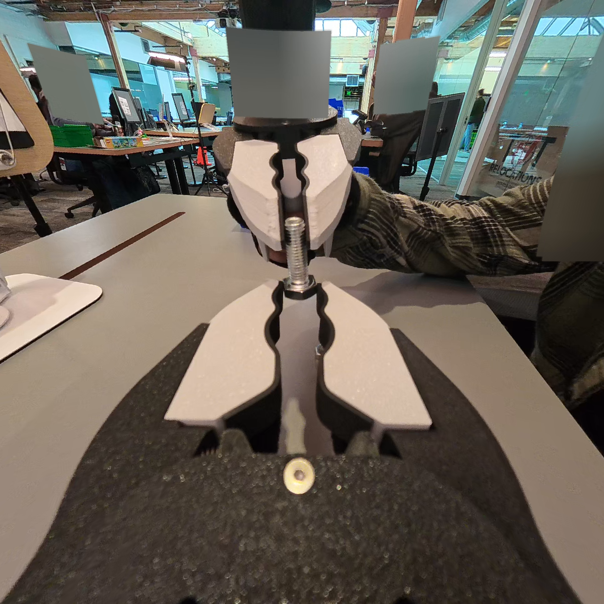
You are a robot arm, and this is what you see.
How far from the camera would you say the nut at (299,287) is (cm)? 12.4 centimetres
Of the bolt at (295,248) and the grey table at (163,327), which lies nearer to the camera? the bolt
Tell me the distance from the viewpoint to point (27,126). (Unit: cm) 27.4 centimetres
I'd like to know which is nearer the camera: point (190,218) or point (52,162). point (190,218)
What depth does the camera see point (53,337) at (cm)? 27.0 centimetres
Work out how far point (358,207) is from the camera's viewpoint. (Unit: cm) 25.4 centimetres
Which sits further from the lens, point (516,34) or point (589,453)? point (516,34)
